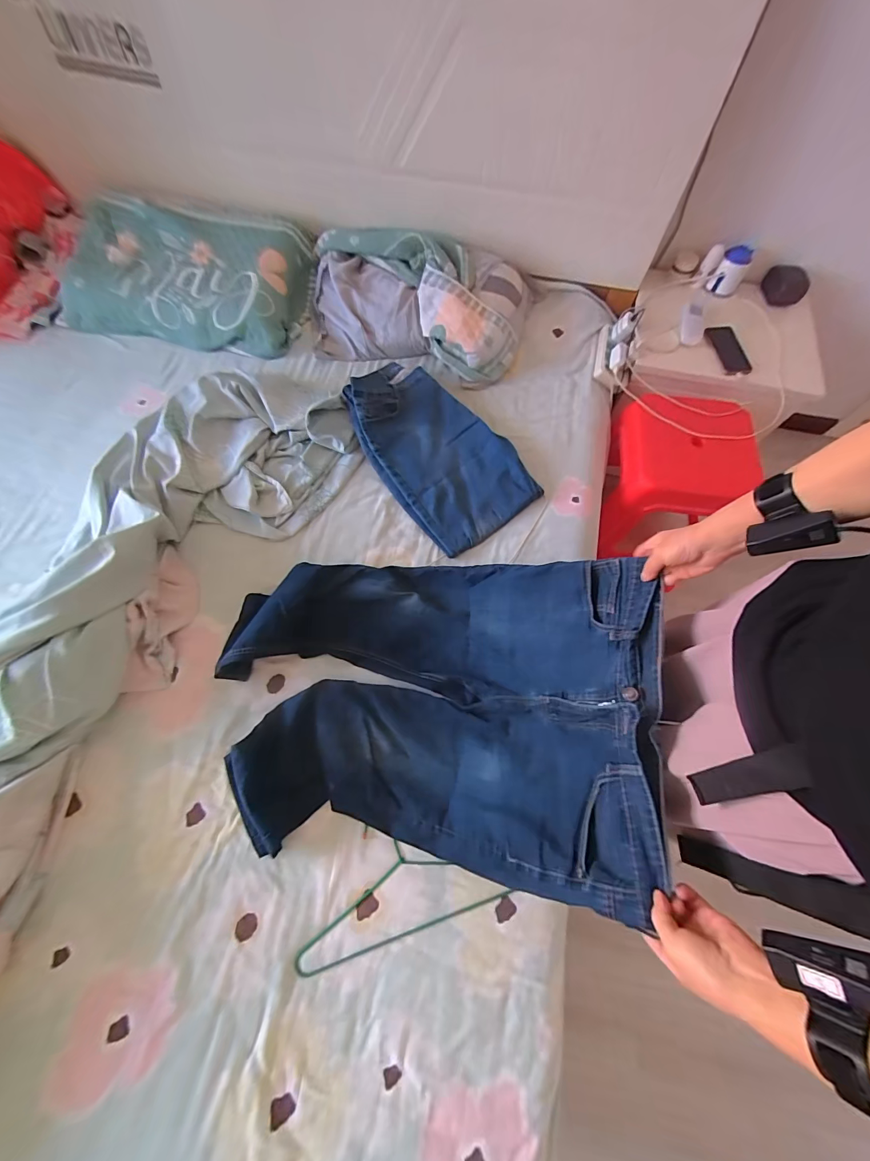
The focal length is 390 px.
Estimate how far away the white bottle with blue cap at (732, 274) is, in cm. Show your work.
Edge pixels: (746, 245), (714, 296)
Real size ≈ 16.1 cm
Apparent size = √((746 − 714)² + (296 − 245)²) = 60 px
Distance = focal length × real size / apparent size = 390 × 16.1 / 60 = 104.7 cm
